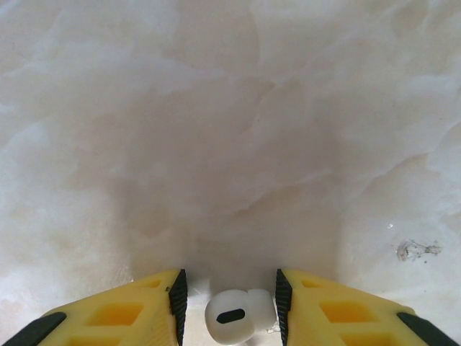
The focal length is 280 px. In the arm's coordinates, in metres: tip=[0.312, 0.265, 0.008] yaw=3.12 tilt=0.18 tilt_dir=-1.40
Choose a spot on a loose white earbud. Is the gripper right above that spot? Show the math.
Loose white earbud: pixel (238, 315)
Spot straight below the gripper: (232, 283)
Gap right in the image ≈ 0.002 m
Gap up in the image ≈ -0.003 m
Image right, in the arm's axes = (cos(yaw), sin(yaw)) = (cos(3.12), sin(3.12)) = (-1.000, 0.022)
Image up, in the arm's axes = (-sin(yaw), cos(yaw)) = (-0.022, -1.000)
Move = gap right × image right + gap up × image up = 0.002 × (-1.000, 0.022) + (-0.003) × (-0.022, -1.000) = (-0.002, 0.003) m
Goal = tip + move = (0.312, 0.265) + (-0.002, 0.003) = (0.310, 0.268) m
Distance to move = √((-0.002)² + 0.003²) = 0.004 m
Lined up (within 0.02 m)? 0.004 < 0.02, so yes
